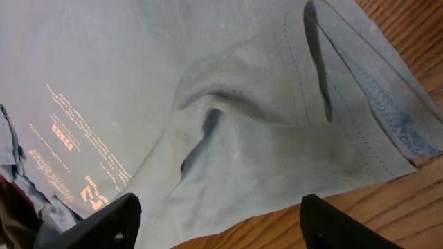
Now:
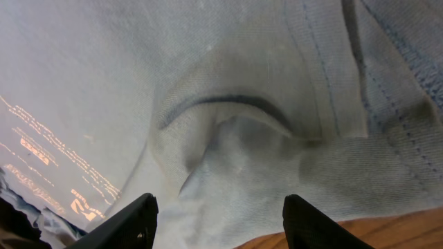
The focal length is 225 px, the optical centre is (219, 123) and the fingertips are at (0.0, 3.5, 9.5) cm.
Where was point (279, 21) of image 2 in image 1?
[271, 39]
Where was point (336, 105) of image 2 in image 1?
[305, 97]
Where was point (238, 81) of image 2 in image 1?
[241, 80]
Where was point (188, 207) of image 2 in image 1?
[189, 192]
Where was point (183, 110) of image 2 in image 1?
[199, 97]
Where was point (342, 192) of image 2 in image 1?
[313, 173]
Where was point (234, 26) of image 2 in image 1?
[243, 42]
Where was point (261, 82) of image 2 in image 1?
[256, 81]
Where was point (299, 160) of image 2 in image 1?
[281, 145]
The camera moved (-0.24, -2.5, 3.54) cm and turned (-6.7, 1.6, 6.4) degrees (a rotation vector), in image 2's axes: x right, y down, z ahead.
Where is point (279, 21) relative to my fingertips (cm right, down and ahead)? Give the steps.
Match in image 1: (271, 39)
Lens distortion: small
Corrected for the turn = (271, 39) rotated by (6.7, -1.6, -6.4) degrees = (255, 3)
Disparity in x = 255 - 279 = -24 px
Pixels from centre = 255 - 219 = 36 px
Depth = (focal length × move right - pixels from centre × move ahead) / disparity = (225 × (-0.24) - 36 × 3.54) / (-24) = (-54 - 127.44) / (-24) = -181.44 / (-24) = 7.6 cm
Right of the camera = (x - centre x) × depth / focal length = (279 - 219) × 7.6 / 225 = 2.0 cm
Down from the camera = (y - centre y) × depth / focal length = (21 - 123) × 7.6 / 225 = -3.4 cm
From the fingertips = (right, down, depth) - fingertips = (2.0, -3.4, 7.6) - (0.0, 3.5, 9.5) = (2.0, -6.9, -1.9) cm
Between the fingers? no
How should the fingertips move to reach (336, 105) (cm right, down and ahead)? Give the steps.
Match in image 1: (305, 97)
Lens distortion: small
Corrected for the turn = (305, 97) rotated by (6.7, -1.6, -6.4) degrees = (295, 61)
Disparity in y = 61 - 105 = -44 px
Pixels from centre = 61 - 123 = -62 px
Depth = (focal length × move down - pixels from centre × move ahead) / disparity = (225 × (-2.5) - (-62) × 3.54) / (-44) = (-562.5 - (-219.48)) / (-44) = -343.02 / (-44) = 7.8 cm
Right of the camera = (x - centre x) × depth / focal length = (336 - 219) × 7.8 / 225 = 4.1 cm
Down from the camera = (y - centre y) × depth / focal length = (105 - 123) × 7.8 / 225 = -0.6 cm
From the fingertips = (right, down, depth) - fingertips = (4.1, -0.6, 7.8) - (0.0, 3.5, 9.5) = (4.1, -4.1, -1.7) cm
Between the fingers? no
